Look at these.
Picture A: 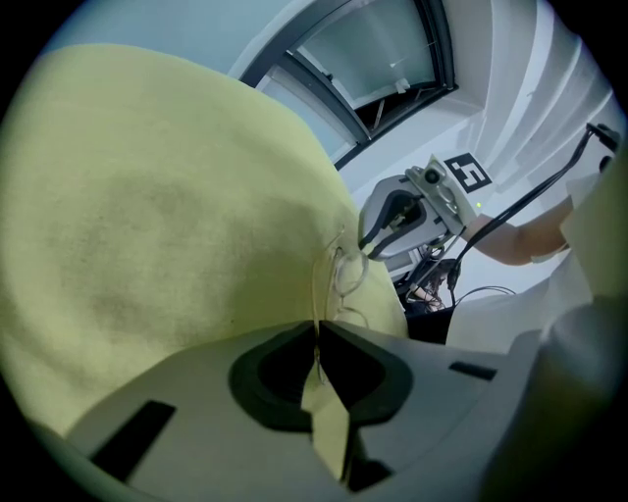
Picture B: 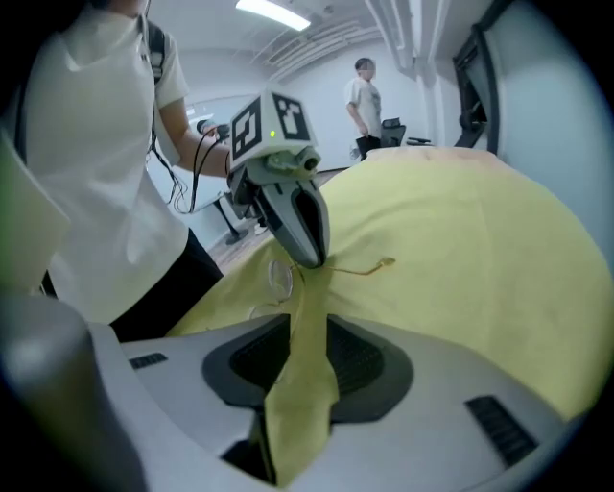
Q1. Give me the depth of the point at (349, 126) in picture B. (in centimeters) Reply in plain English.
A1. 224.2 centimeters, roughly.

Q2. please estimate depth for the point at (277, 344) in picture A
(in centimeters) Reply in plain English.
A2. The camera is 7.1 centimeters from the point at (277, 344) in picture A.

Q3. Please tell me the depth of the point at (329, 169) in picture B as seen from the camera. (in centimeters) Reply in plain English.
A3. Roughly 313.6 centimeters.

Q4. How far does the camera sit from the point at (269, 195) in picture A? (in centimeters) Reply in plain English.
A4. 14.0 centimeters, roughly.

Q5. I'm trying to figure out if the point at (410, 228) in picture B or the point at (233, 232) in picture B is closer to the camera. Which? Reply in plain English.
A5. The point at (410, 228) in picture B is closer to the camera.

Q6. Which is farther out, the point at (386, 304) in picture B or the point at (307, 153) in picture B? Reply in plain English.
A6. the point at (307, 153) in picture B

